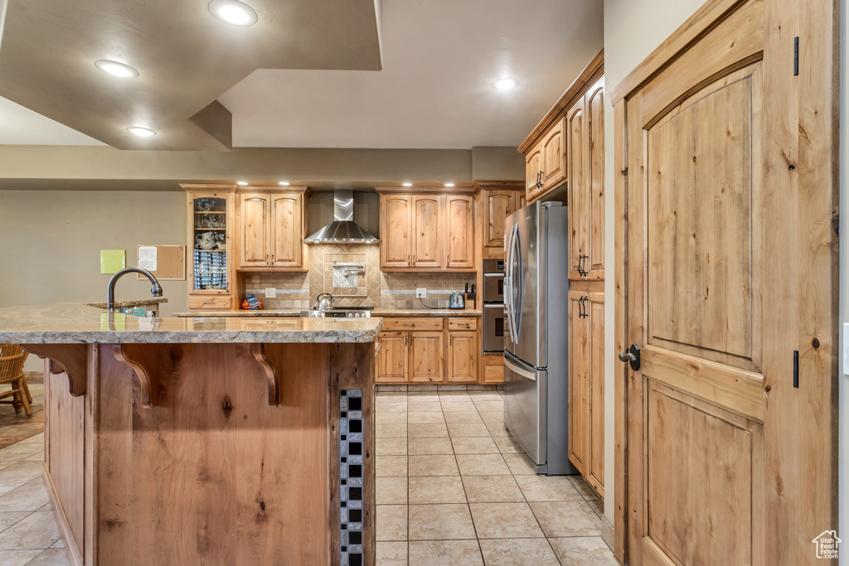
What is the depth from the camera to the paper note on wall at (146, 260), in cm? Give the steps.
Opposite edges: (149, 245), (149, 271)
Real span parallel to the image plane ≈ 31.7 cm
Apparent span = 271 − 245 = 26 px
Focal length ≈ 400 px
Distance from the camera = focal length × real span / apparent span = 400 × 31.7 / 26 = 487.7 cm
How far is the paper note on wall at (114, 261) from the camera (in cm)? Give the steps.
Opposite edges: (100, 261), (125, 261)
Real span parallel to the image plane ≈ 30.9 cm
Apparent span = 125 − 100 = 25 px
Distance from the camera = focal length × real span / apparent span = 400 × 30.9 / 25 = 494.4 cm
